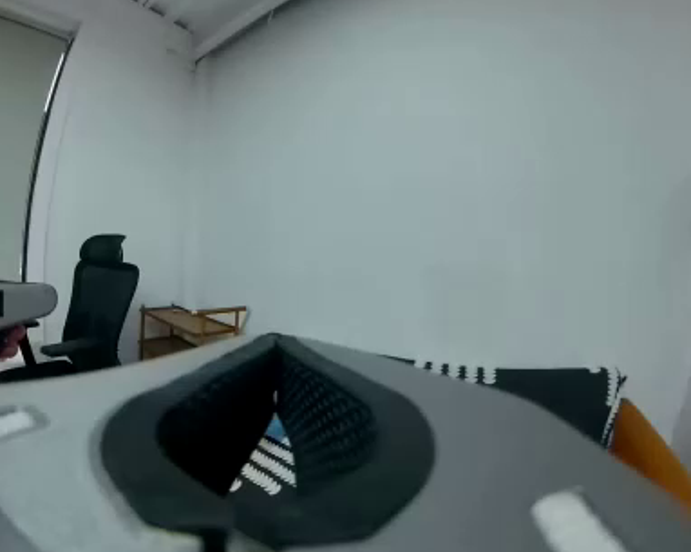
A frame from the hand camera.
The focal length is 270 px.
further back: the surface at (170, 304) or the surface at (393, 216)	The surface at (170, 304)
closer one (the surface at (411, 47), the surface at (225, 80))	The surface at (411, 47)
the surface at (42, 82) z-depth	687 millimeters
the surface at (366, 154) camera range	1086 millimeters
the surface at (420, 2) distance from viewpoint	878 millimeters
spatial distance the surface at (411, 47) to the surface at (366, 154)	531 millimeters
